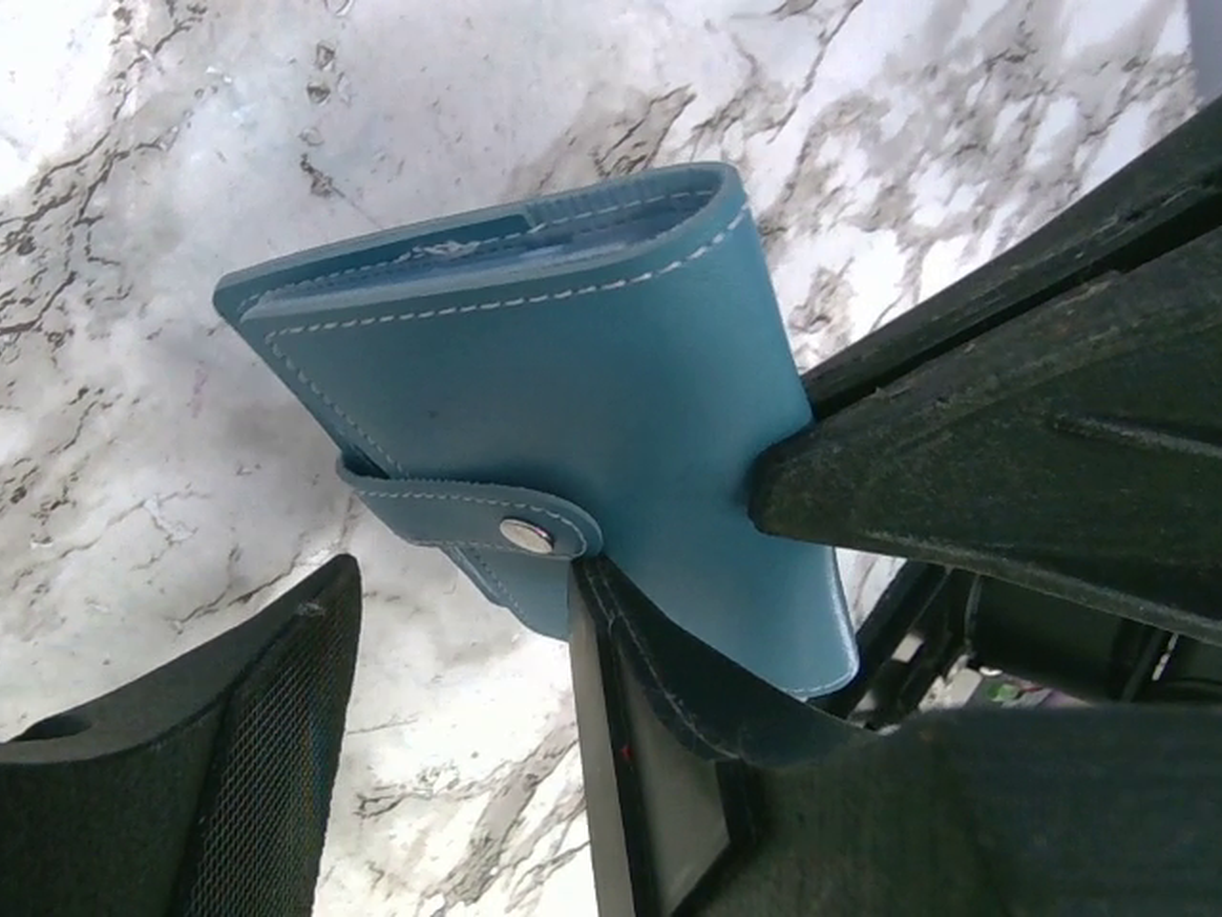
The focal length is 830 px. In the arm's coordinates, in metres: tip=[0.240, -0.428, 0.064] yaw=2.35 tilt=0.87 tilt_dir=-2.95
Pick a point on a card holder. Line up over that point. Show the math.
Card holder: pixel (527, 352)
Going straight down, the gripper lands at: (351, 516)
Gap right in the image ≈ -0.013 m (measured in the arm's xy plane; from this camera angle, the point appears right of the landing spot)
Gap up in the image ≈ 0.041 m
Image right, in the arm's axes = (cos(yaw), sin(yaw)) = (cos(2.35), sin(2.35)) = (-0.703, 0.711)
Image up, in the arm's axes = (-sin(yaw), cos(yaw)) = (-0.711, -0.703)
Move = gap right · image right + gap up · image up = -0.013 · (-0.703, 0.711) + 0.041 · (-0.711, -0.703) = (-0.020, -0.038) m
Goal = tip + move = (0.240, -0.428) + (-0.020, -0.038) = (0.220, -0.466) m
Length of the move = √((-0.020)² + (-0.038)²) = 0.043 m
Lined up before moving (within 0.02 m)? 0.043 ≥ 0.02, so no
